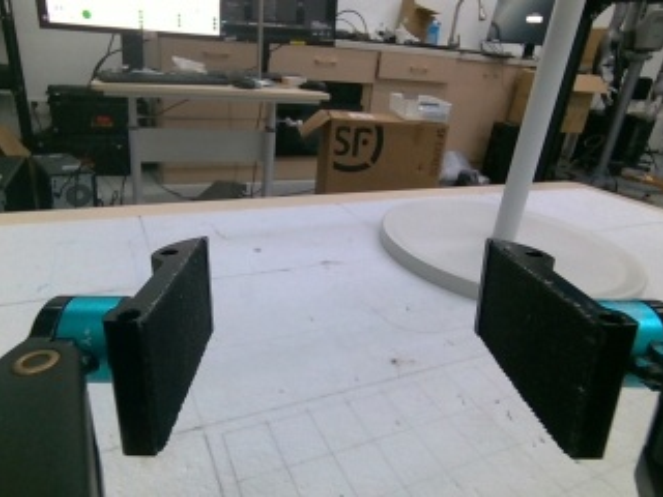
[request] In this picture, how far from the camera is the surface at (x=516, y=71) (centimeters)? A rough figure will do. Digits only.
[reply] 321
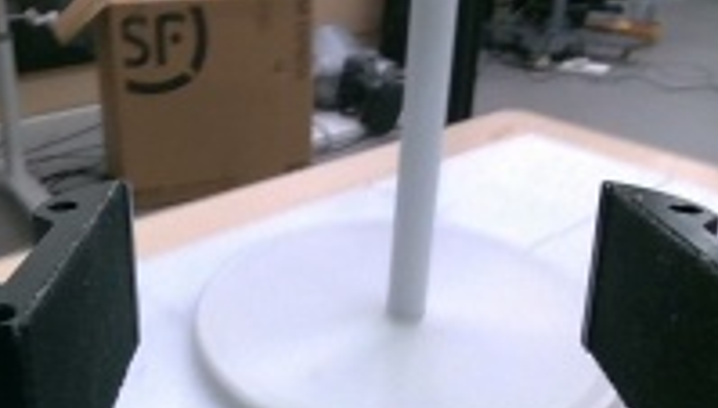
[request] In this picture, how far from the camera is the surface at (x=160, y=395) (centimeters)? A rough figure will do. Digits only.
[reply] 34
